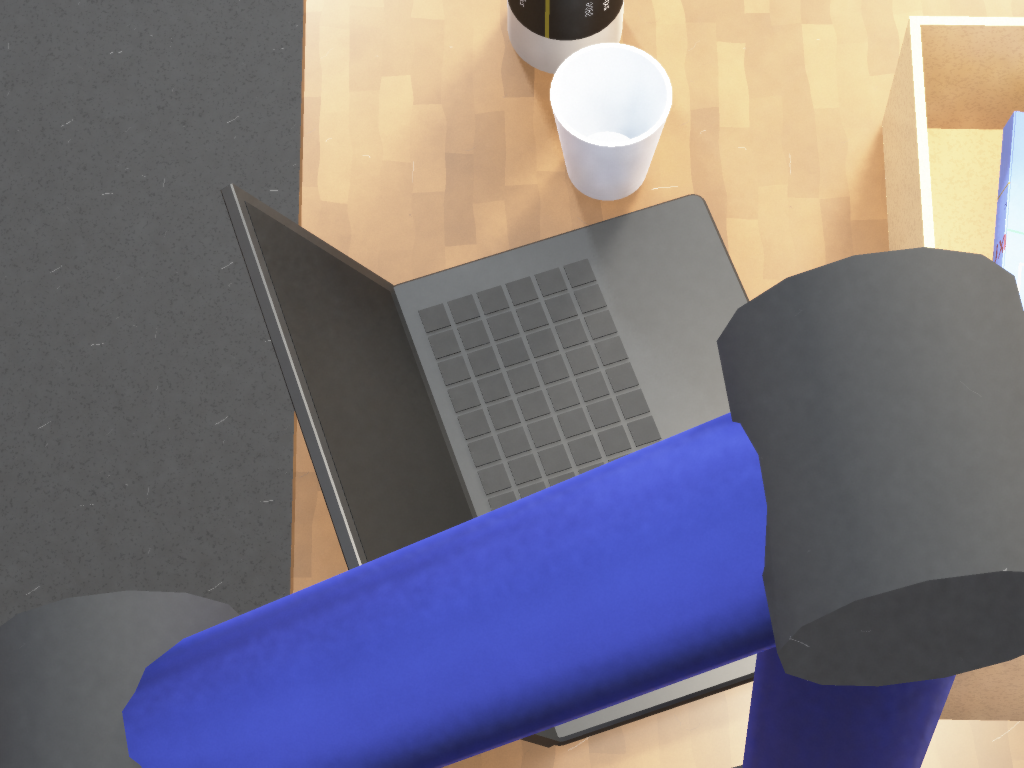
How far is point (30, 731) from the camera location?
0.78 metres

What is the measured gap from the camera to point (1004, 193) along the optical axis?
1.39 m

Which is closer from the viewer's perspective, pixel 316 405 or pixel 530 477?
pixel 316 405

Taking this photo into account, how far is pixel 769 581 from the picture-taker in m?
0.67

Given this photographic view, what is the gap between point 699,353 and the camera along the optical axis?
1.41 meters

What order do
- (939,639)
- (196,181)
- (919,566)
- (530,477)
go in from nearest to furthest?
(919,566), (939,639), (530,477), (196,181)

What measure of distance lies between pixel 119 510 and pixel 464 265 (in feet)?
2.47

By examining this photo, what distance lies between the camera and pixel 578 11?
1.44m

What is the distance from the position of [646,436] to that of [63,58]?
1.11 meters

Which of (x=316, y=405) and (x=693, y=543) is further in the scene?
(x=316, y=405)

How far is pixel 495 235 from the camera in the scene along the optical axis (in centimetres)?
145.6

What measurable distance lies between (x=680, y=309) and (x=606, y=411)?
8.4 cm

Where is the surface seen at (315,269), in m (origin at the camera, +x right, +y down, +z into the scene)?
(-0.112, -0.065, 1.315)

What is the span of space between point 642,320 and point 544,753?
0.28 metres

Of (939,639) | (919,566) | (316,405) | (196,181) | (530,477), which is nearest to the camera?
(919,566)

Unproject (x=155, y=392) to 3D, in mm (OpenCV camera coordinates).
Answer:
(-331, 8, 2137)

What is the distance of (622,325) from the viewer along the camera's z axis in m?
1.42

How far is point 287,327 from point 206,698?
49.2cm

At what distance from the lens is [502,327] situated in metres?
1.41

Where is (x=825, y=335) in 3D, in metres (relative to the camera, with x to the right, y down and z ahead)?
(0.090, -0.014, 0.664)

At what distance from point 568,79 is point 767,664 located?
2.200 feet

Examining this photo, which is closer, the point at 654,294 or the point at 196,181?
the point at 654,294

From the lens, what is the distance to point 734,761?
51.50 inches
